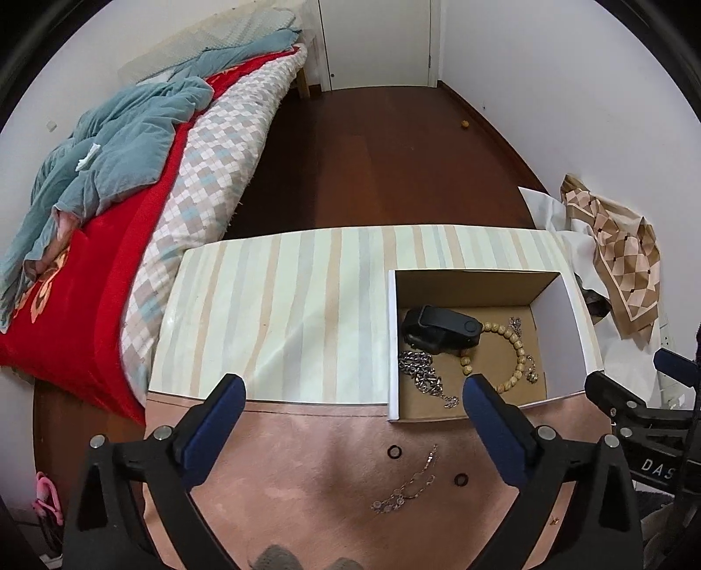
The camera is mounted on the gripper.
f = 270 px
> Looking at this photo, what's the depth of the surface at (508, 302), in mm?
Approximately 261 mm.
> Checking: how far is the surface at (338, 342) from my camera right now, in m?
About 0.268 m.
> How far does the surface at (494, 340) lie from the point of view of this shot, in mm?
Approximately 255 mm.
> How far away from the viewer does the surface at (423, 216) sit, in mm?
Roughly 938 mm from the viewpoint.
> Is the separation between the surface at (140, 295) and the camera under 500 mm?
yes
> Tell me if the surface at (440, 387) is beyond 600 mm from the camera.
no
